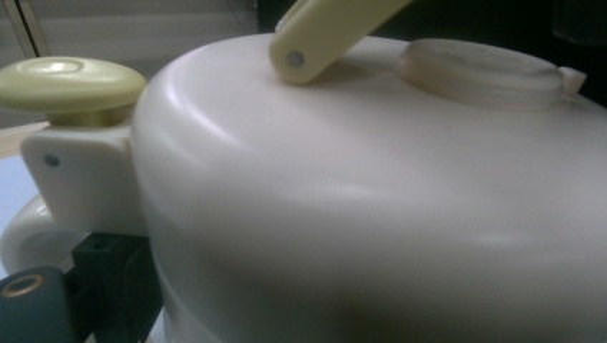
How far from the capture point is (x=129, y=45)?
1.161 meters

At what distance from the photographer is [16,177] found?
192 millimetres

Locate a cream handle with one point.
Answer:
(329,27)

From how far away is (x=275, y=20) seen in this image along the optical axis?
1.161 metres

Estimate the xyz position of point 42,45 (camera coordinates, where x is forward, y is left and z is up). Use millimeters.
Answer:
(1009, 853, 414)

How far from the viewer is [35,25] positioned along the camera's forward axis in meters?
0.977

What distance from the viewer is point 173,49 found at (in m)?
1.267

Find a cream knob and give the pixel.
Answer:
[68, 82]

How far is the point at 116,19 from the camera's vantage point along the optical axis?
1099mm

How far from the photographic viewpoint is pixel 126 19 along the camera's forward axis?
44.03 inches

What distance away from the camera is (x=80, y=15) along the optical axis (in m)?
1.034
